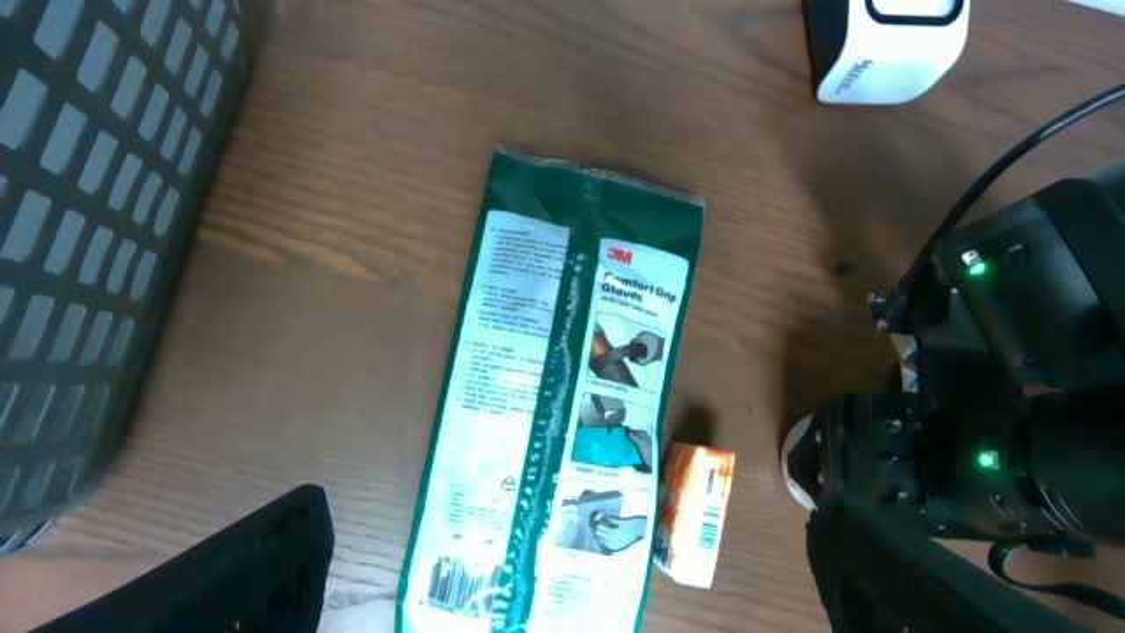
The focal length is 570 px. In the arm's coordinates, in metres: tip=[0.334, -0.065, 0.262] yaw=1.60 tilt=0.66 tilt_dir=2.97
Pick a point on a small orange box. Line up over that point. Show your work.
Small orange box: pixel (696, 480)
Where the gripper would land: (501, 453)
Offset right in the image ~ 0.110 m
Offset up in the image ~ -0.014 m
Image right, in the arm's axes = (cos(yaw), sin(yaw)) = (cos(1.60), sin(1.60)) = (-0.029, 1.000)
Image up, in the arm's axes = (-sin(yaw), cos(yaw)) = (-1.000, -0.029)
Move = offset right * image right + offset up * image up = 0.110 * (-0.029, 1.000) + (-0.014) * (-1.000, -0.029) = (0.011, 0.110) m
New position = tip + move = (0.334, -0.065) + (0.011, 0.110) = (0.345, 0.045) m
Length of the move = sqrt(0.011**2 + 0.110**2) = 0.111 m
Already lined up (within 0.02 m)? 0.111 >= 0.02, so no
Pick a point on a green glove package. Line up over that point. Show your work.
Green glove package: pixel (529, 551)
Where the gripper would land: (501, 453)
Offset right in the image ~ 0.016 m
Offset up in the image ~ -0.053 m
Image right, in the arm's axes = (cos(yaw), sin(yaw)) = (cos(1.60), sin(1.60)) = (-0.029, 1.000)
Image up, in the arm's axes = (-sin(yaw), cos(yaw)) = (-1.000, -0.029)
Move = offset right * image right + offset up * image up = 0.016 * (-0.029, 1.000) + (-0.053) * (-1.000, -0.029) = (0.053, 0.018) m
New position = tip + move = (0.334, -0.065) + (0.053, 0.018) = (0.387, -0.047) m
Length of the move = sqrt(0.053**2 + 0.018**2) = 0.056 m
Already lined up (within 0.02 m)? 0.056 >= 0.02, so no
